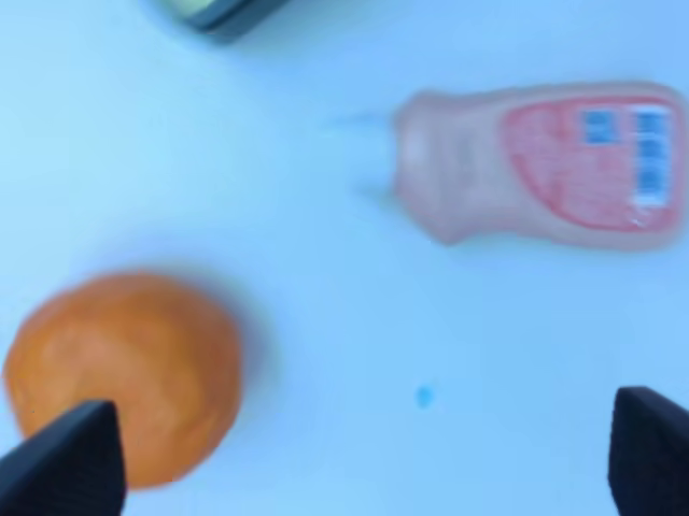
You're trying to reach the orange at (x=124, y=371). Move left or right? Looks like left.
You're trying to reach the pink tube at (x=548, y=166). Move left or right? Looks like right.
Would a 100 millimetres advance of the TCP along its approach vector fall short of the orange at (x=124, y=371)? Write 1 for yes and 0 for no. 0
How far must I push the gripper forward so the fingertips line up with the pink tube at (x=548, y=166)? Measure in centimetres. Close to 10.6 centimetres.
